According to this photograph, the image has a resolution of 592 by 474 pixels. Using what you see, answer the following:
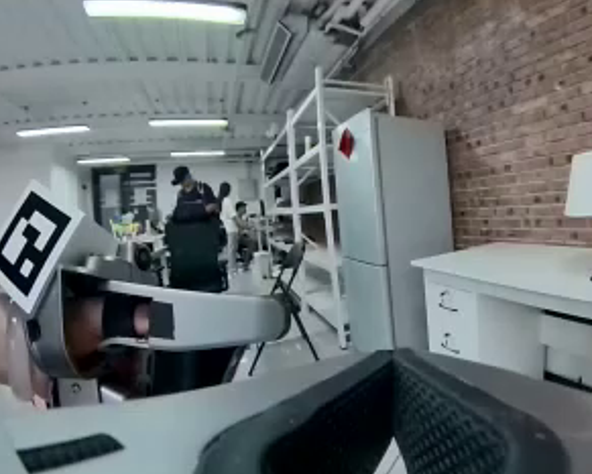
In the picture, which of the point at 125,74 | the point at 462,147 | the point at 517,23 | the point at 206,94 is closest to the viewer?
the point at 517,23

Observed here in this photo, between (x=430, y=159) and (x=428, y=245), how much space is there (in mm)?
508

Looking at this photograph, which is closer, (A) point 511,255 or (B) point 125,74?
(A) point 511,255

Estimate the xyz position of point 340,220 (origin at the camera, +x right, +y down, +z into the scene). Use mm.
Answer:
(283, -103, 1982)

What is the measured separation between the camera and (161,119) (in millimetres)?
4893

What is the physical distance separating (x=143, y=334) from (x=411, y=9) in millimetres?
2603

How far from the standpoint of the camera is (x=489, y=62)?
127.8 centimetres

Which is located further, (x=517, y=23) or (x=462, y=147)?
(x=462, y=147)

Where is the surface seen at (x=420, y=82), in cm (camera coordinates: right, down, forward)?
(83.8, -110.8, 188.9)

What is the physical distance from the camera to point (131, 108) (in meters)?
4.91

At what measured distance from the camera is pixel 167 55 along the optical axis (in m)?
3.45

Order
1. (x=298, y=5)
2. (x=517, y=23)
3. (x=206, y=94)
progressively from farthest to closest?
(x=206, y=94) → (x=298, y=5) → (x=517, y=23)

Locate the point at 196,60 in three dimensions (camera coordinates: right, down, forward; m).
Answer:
(-1.354, -2.143, 3.594)

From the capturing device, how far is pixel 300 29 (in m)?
2.50

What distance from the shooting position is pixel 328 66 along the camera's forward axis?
3.08m

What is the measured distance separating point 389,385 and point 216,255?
9.730 feet

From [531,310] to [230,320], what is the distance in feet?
4.58

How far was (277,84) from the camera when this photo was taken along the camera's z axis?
12.039ft

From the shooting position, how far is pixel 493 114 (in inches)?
52.20

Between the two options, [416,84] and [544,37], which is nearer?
[544,37]

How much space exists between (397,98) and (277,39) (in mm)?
1371

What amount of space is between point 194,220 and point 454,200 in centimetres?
232.3

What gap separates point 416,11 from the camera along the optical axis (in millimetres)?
1799
